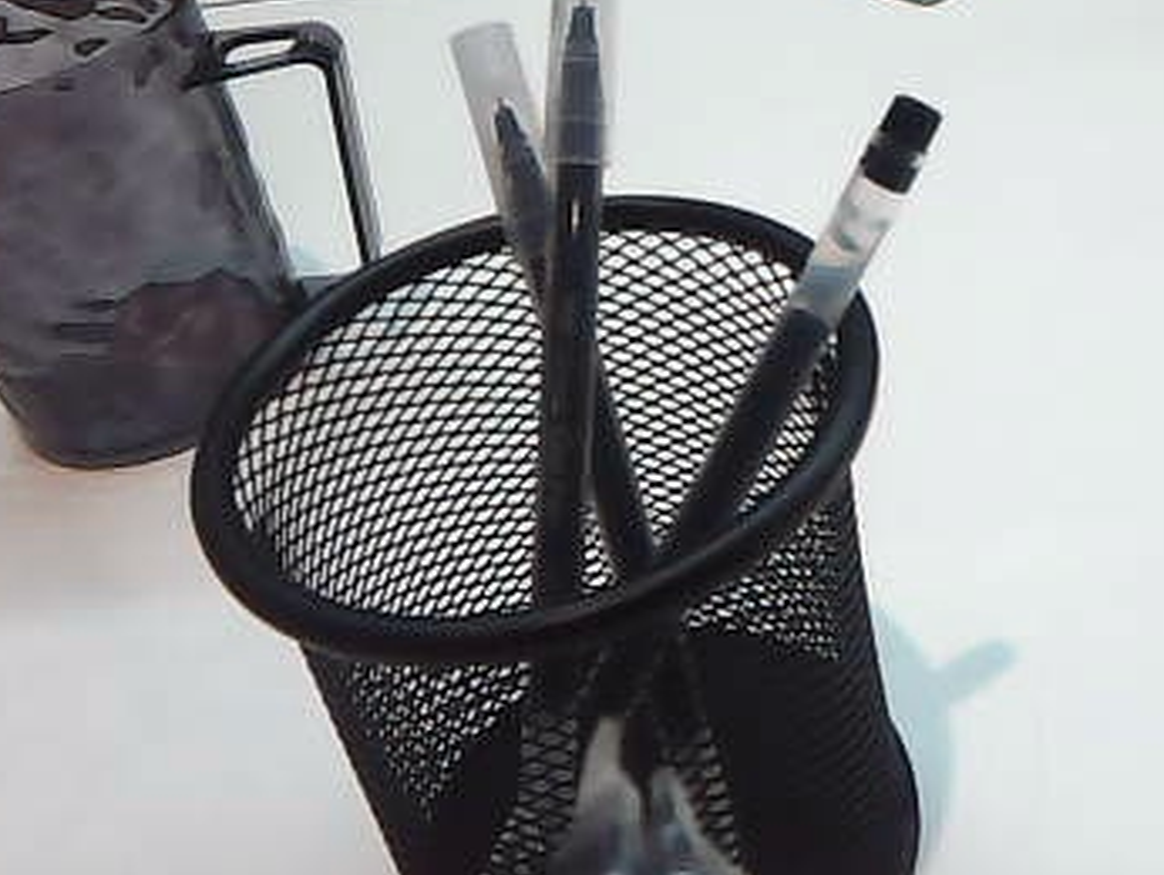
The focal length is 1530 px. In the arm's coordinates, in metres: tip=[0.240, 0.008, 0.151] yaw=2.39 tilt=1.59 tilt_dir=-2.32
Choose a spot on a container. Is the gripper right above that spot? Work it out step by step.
Container: pixel (371, 486)
Spot straight below the gripper: below the image
Gap right in the image ≈ -0.067 m
Gap up in the image ≈ 0.117 m
Image right, in the arm's axes = (cos(yaw), sin(yaw)) = (cos(2.39), sin(2.39)) = (-0.731, 0.683)
Image up, in the arm's axes = (-sin(yaw), cos(yaw)) = (-0.683, -0.731)
Move = gap right * image right + gap up * image up = -0.067 * (-0.731, 0.683) + 0.117 * (-0.683, -0.731) = (-0.031, -0.131) m
Target = tip + move = (0.240, 0.008) + (-0.031, -0.131) = (0.209, -0.123) m
Length of the move = sqrt((-0.031)^2 + (-0.131)^2) = 0.135 m
Lined up (within 0.02 m)? 0.135 >= 0.02, so no
